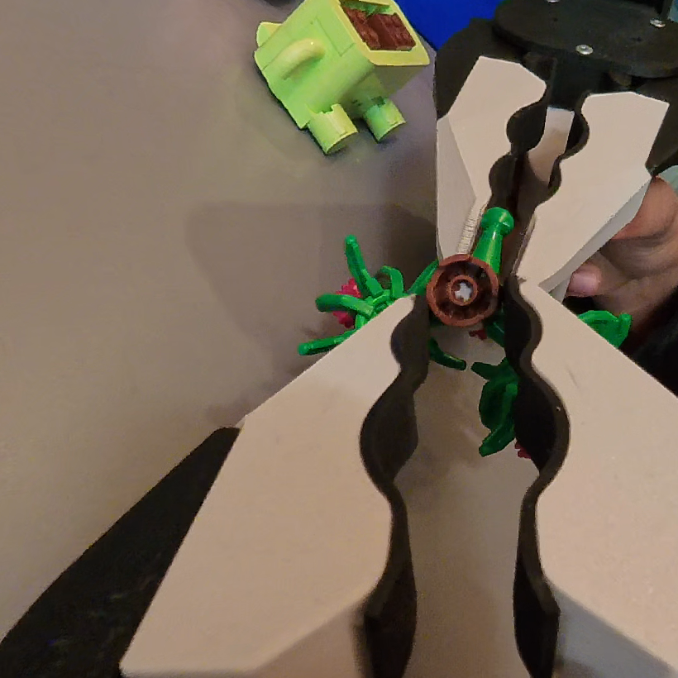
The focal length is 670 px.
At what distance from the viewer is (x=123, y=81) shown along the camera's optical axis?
0.23m

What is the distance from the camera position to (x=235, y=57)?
279 millimetres

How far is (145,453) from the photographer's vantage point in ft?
0.52

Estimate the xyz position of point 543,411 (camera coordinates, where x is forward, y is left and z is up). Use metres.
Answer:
(0.097, -0.032, -0.011)

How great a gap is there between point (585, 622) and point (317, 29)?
0.801 ft

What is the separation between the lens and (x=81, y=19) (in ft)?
0.76

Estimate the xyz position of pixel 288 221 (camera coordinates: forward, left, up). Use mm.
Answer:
(240, 14, 40)

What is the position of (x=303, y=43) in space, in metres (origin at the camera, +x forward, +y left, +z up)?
(0.254, 0.009, 0.107)

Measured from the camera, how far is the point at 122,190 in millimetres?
200

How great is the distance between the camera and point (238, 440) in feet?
0.32

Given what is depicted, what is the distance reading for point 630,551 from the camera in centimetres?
7.0

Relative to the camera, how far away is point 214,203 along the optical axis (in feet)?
0.72

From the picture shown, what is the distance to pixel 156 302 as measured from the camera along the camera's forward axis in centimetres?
18.4
